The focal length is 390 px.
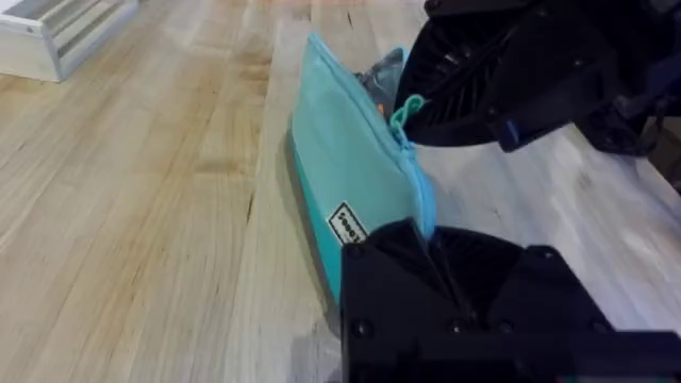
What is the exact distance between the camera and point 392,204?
209 millimetres

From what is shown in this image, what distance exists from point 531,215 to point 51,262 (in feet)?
1.202

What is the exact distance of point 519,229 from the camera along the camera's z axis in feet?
1.091

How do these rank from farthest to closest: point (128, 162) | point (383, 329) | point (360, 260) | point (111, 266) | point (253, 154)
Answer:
point (253, 154) → point (128, 162) → point (111, 266) → point (360, 260) → point (383, 329)

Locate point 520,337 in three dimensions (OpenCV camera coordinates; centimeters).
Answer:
(4.4, 3.4, 9.3)

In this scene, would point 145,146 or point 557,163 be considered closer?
point 145,146

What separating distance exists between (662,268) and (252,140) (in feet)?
1.220

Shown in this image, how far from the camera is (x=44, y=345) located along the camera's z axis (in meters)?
0.202

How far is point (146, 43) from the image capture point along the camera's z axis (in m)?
0.427

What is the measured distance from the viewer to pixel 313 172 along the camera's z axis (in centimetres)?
25.4

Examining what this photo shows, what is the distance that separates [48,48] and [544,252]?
0.397m

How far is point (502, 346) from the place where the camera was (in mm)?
92

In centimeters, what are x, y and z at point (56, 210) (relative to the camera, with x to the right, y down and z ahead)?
(-18.8, 0.9, 25.9)

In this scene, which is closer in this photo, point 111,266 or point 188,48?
point 111,266

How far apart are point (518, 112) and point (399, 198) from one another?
71mm

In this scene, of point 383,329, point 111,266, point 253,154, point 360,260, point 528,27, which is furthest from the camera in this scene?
point 253,154

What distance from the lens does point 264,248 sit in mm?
269

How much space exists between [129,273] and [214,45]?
0.308 meters

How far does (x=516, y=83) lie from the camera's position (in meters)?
0.163

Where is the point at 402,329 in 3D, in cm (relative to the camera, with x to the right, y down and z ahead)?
(1.8, 3.7, 10.7)

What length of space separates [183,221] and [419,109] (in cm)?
17.7

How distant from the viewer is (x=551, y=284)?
11.5 cm
